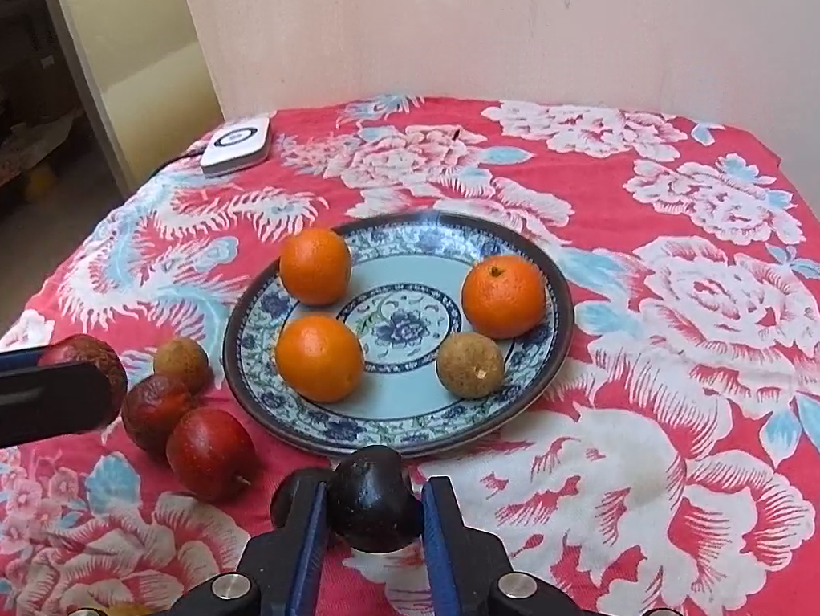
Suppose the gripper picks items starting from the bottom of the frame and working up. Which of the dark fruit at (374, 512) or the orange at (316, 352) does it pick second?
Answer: The orange
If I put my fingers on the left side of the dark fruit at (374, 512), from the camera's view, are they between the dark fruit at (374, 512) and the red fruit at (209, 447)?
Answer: Yes
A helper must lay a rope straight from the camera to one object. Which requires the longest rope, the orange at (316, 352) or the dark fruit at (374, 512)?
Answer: The orange
